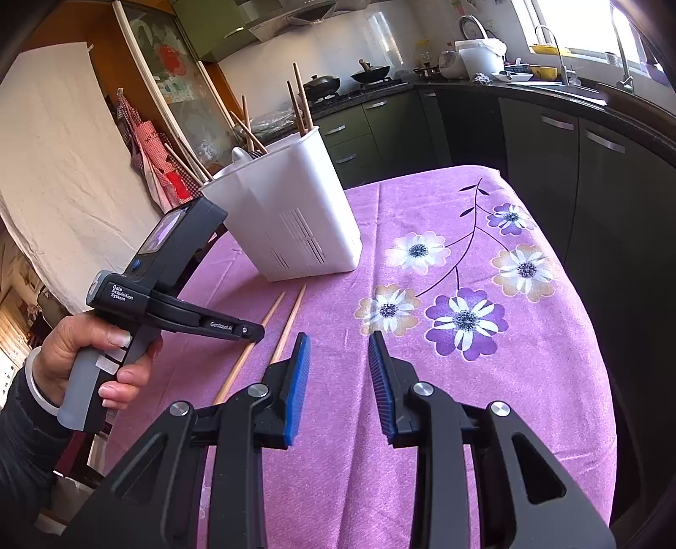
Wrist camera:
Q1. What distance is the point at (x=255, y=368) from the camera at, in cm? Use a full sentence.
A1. The camera sees the point at (x=255, y=368) at a depth of 25.4 centimetres.

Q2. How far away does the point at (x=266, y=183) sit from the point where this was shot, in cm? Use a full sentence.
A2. The point at (x=266, y=183) has a depth from the camera of 23.4 centimetres.

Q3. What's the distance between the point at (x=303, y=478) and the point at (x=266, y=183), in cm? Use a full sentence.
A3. The point at (x=303, y=478) and the point at (x=266, y=183) sit about 26.1 centimetres from each other.

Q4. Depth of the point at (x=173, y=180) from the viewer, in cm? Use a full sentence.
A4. Measured from the camera, the point at (x=173, y=180) is 105.8 centimetres away.

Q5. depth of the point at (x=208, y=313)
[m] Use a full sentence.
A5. The estimated depth of the point at (x=208, y=313) from the camera is 0.179 metres.

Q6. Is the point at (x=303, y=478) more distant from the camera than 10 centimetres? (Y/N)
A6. Y

